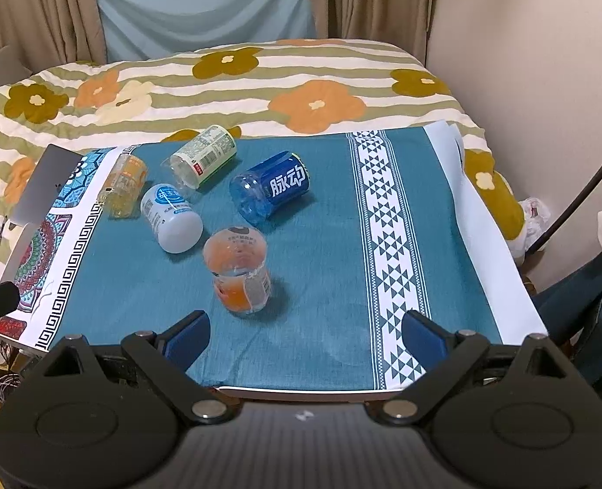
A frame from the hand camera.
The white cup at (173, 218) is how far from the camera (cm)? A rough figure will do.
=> Looks like 35 centimetres.
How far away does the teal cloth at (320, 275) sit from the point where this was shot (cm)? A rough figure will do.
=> Estimated at 37 centimetres.
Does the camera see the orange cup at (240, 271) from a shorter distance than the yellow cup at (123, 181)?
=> Yep.
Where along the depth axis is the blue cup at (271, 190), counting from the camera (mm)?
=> That's 379 millimetres.
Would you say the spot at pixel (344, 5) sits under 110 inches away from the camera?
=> Yep.
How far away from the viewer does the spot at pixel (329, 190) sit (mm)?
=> Estimated at 449 millimetres.
